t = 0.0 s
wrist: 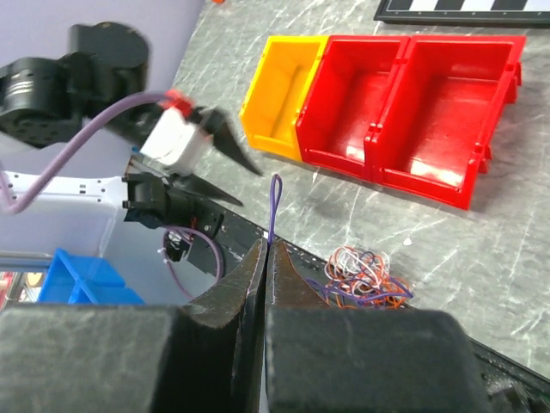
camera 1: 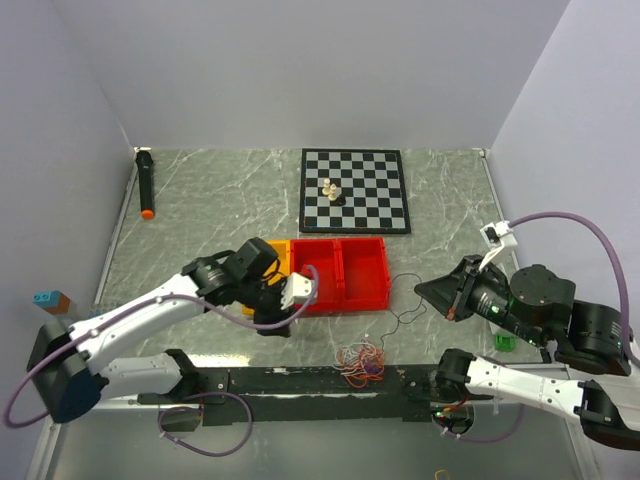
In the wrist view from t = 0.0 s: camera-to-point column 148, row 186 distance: 591 mm
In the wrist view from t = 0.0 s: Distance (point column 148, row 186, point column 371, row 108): 395 mm
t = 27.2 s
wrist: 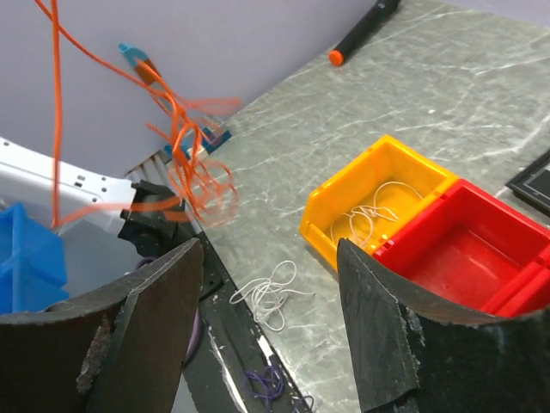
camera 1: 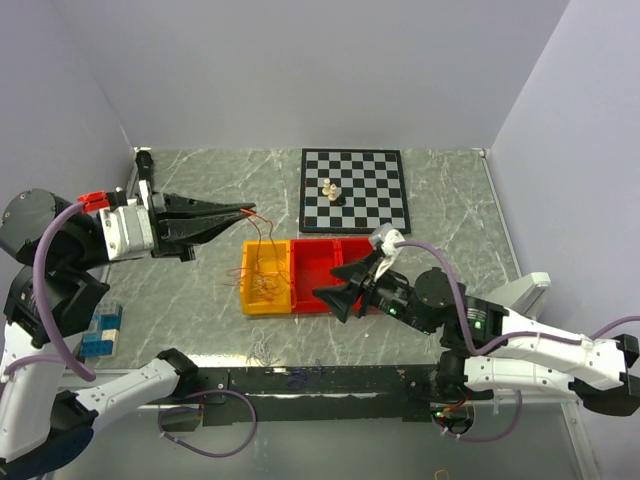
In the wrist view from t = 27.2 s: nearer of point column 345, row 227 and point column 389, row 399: Point column 389, row 399
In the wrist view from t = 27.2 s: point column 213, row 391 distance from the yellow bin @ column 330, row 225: 273 mm
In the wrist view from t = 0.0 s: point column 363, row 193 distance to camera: 488 mm
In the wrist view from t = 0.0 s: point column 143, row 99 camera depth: 342 mm
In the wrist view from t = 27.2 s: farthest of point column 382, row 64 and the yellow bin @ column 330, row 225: Point column 382, row 64
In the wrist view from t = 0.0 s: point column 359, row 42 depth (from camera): 450 mm
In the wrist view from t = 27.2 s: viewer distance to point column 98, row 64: 601 mm
